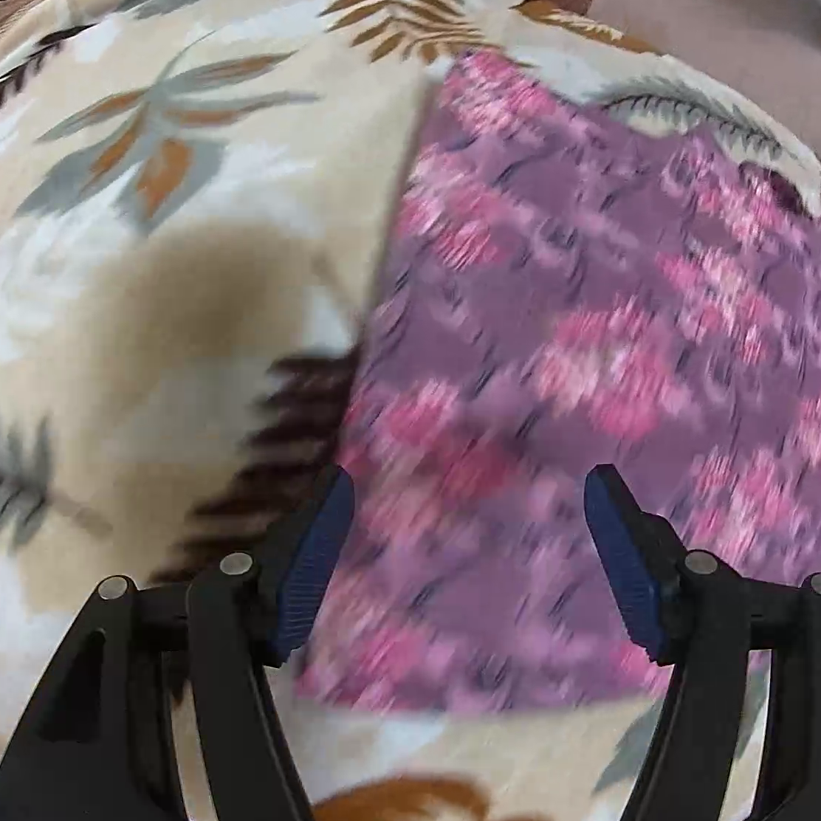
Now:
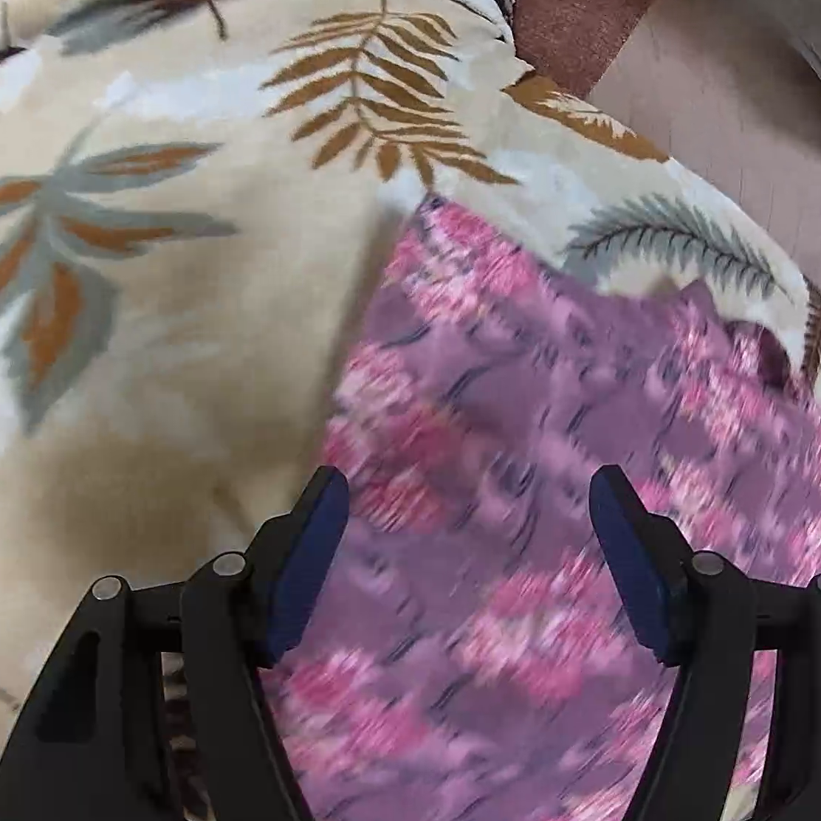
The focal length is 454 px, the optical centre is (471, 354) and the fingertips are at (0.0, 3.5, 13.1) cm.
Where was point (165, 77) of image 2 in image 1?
[235, 18]
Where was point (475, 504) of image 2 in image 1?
[530, 253]
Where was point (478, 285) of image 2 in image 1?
[510, 107]
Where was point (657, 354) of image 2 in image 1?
[667, 161]
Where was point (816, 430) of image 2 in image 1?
out of view
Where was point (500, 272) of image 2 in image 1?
[526, 98]
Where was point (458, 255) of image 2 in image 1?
[491, 86]
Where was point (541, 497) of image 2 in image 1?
[586, 252]
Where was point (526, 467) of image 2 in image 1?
[570, 229]
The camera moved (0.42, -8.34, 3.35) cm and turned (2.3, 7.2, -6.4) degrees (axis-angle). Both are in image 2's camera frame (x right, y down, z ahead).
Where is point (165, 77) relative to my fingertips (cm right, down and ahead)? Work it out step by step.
Match in image 1: (235, 18)
Lens distortion: too large to triangulate
Depth ≈ 15.6 cm
Right of the camera ≈ -15.3 cm
Down from the camera ≈ -13.9 cm
Offset = (right, down, depth) - fingertips = (-15.3, -13.9, 15.6) - (0.0, 3.5, 13.1) = (-15.3, -17.4, 2.5) cm
Between the fingers? no
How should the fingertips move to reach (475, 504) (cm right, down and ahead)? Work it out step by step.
Match in image 1: (530, 253)
Lens distortion: small
Without the rotation = (530, 253) rotated by (-2.3, -7.2, 6.4) degrees = (482, 277)
Parallax in y = 277 - 504 = -227 px
Pixels from centre = 277 - 354 = -77 px
Depth = (focal length · move down - pixels from centre · move ahead) / parallax = (454 · (-8.34) - (-77) · 3.35) / (-227) = (-3786.36 - (-257.95)) / (-227) = -3528.41 / (-227) = 15.5 cm
Right of the camera ≈ 0.1 cm
Down from the camera ≈ 5.4 cm
Offset = (right, down, depth) - fingertips = (0.1, 5.4, 15.5) - (0.0, 3.5, 13.1) = (0.1, 1.9, 2.4) cm
Between the fingers? no
